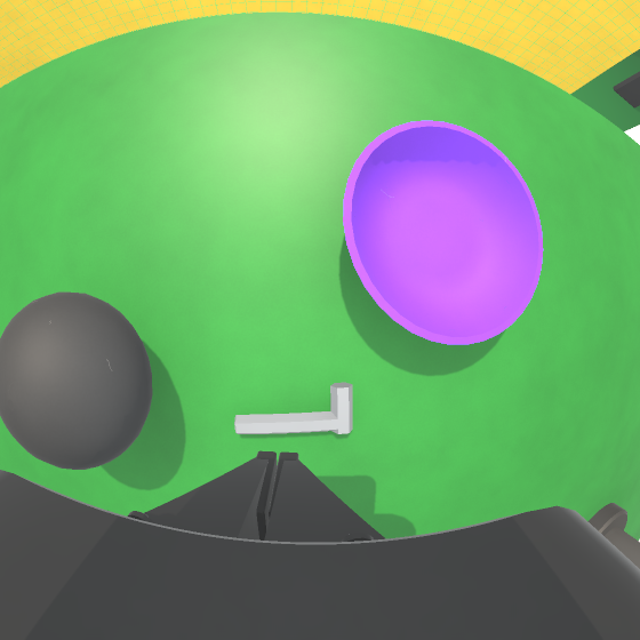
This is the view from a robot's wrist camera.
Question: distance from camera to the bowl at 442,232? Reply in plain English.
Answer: The estimated depth of the bowl at 442,232 from the camera is 126mm.

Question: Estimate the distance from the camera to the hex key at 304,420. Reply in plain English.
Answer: The hex key at 304,420 is at a depth of 123mm.

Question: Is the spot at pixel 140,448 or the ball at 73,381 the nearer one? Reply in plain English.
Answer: Of the spot at pixel 140,448 and the ball at 73,381, the shallower in depth is the ball at 73,381.

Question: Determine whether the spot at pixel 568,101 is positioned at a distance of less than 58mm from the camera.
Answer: No.

